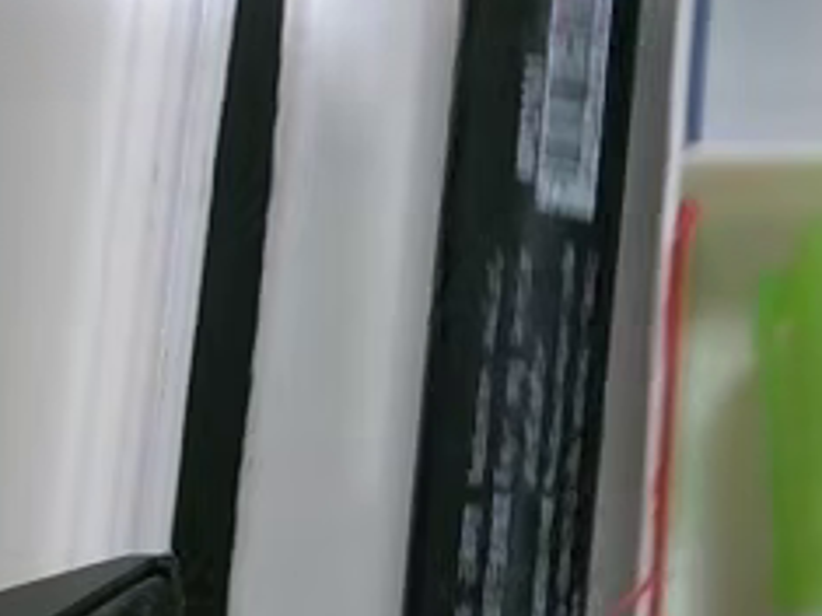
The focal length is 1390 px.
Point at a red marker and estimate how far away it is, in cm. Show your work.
Pixel: (512, 495)
Opposite edges: (419, 483), (596, 500)
Apparent span = sqrt((596 - 419)^2 + (500 - 483)^2) = 178 px
Physical span ≈ 1.8 cm
Depth = focal length * physical span / apparent span = 1390 * 1.8 / 178 = 14.1 cm
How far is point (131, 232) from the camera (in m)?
0.136
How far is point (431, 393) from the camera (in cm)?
14.3
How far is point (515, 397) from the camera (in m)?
0.140
